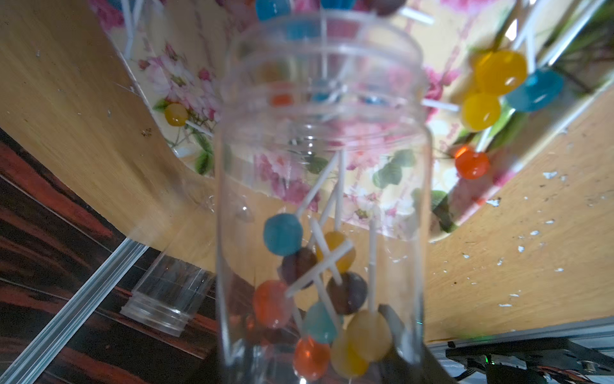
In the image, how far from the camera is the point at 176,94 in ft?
0.453

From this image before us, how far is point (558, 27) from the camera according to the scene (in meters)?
0.068

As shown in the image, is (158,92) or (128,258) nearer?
(158,92)

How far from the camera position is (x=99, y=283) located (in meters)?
0.532

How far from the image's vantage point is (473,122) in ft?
0.298

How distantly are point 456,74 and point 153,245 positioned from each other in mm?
577

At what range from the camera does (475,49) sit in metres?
0.078

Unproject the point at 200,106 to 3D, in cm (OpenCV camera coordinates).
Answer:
(-6.7, -5.0, 14.0)

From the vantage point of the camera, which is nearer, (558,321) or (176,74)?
(176,74)

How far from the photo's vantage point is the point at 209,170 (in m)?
0.176

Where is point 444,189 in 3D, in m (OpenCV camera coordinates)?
(0.084, -0.001, 0.128)

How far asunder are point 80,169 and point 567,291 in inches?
20.63

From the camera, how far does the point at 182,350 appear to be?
0.074 m

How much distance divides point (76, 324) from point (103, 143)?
1.706 feet

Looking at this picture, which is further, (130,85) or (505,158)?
(130,85)

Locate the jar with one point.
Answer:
(319, 166)

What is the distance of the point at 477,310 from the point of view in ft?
0.762

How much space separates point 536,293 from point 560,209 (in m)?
0.113
